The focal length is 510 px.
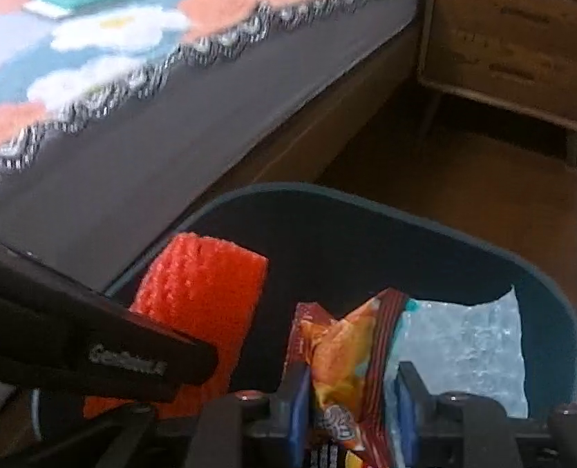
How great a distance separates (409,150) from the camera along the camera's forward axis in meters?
1.183

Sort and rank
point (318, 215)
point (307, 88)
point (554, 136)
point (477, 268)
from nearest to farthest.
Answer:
1. point (477, 268)
2. point (318, 215)
3. point (307, 88)
4. point (554, 136)

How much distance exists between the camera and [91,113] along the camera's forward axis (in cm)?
38.7

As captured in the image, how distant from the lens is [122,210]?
461mm

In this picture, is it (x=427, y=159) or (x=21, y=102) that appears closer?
(x=21, y=102)

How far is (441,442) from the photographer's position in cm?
8.9

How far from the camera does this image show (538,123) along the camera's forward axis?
1.299 metres

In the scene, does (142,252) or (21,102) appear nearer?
(21,102)

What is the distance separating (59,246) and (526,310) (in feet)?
1.156

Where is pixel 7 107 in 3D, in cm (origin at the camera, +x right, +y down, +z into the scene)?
(-23.0, -10.3, 36.3)

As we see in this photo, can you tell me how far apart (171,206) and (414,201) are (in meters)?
0.634

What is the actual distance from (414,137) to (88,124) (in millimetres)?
978

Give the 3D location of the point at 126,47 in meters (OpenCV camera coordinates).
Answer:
(-0.160, -0.179, 0.458)

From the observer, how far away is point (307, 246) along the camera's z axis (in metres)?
0.330

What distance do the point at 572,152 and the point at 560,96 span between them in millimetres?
162

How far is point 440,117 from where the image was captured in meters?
1.302

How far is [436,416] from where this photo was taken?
97 mm

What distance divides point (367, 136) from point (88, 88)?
908 mm

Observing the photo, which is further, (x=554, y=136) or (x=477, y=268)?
(x=554, y=136)

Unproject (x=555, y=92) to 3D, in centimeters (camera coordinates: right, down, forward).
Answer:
(62.3, -34.6, 106.5)

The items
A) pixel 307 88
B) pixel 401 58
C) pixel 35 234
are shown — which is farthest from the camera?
pixel 401 58

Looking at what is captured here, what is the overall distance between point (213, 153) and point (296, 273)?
279 millimetres

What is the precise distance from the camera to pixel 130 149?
0.442 m
